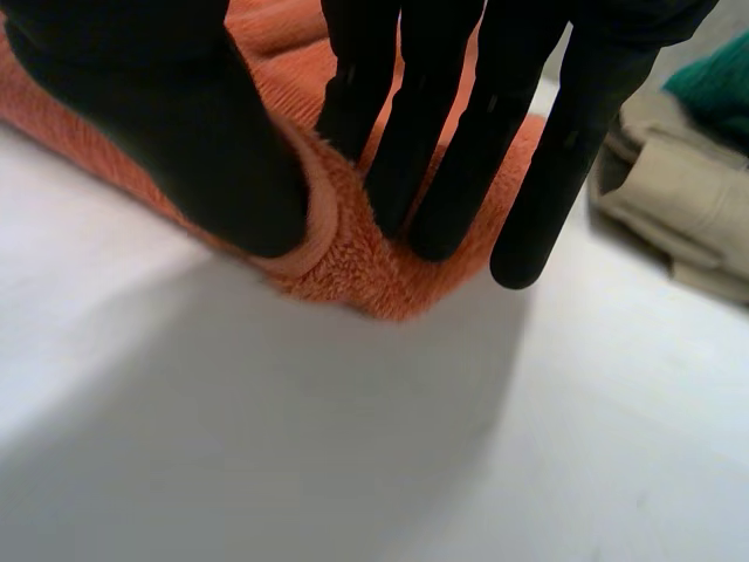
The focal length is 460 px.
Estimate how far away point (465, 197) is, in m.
0.126
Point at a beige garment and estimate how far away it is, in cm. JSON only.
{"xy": [682, 196], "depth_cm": 19.2}
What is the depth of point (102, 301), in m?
0.118
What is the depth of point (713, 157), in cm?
20.0
